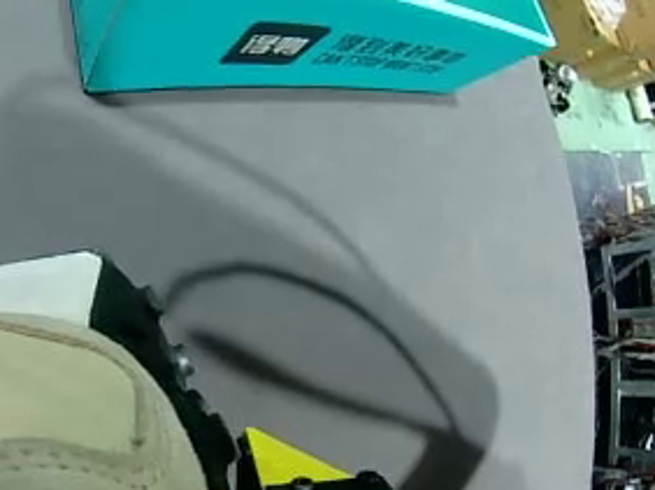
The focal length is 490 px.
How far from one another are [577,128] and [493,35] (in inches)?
101.42

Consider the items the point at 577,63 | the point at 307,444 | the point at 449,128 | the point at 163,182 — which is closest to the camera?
the point at 163,182

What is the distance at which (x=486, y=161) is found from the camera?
52.4 centimetres

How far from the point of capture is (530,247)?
560mm

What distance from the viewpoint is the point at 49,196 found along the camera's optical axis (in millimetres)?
263

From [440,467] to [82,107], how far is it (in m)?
0.43

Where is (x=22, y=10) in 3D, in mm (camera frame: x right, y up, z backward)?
(-197, 166, -260)

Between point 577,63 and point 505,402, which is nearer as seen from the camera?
point 505,402

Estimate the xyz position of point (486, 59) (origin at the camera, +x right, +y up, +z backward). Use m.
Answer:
(0.146, 0.158, -0.394)

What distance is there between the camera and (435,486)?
42.8 centimetres

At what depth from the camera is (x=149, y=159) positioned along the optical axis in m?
0.30

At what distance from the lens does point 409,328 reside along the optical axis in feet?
1.38

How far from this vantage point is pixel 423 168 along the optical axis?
45.7 centimetres

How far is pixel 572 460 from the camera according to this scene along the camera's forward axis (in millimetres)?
610

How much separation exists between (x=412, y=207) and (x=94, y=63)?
0.29m

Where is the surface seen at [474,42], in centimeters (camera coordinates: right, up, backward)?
(12.3, 15.4, -35.3)

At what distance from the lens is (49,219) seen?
0.26 m

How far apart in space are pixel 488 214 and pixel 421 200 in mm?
109

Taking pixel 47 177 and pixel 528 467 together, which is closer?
pixel 47 177

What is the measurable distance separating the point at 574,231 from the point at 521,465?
1.056ft

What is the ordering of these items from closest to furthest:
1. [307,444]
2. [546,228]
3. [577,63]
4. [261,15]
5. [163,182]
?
[261,15] → [163,182] → [307,444] → [546,228] → [577,63]

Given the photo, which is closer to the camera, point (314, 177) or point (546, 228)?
point (314, 177)

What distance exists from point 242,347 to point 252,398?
3.7cm
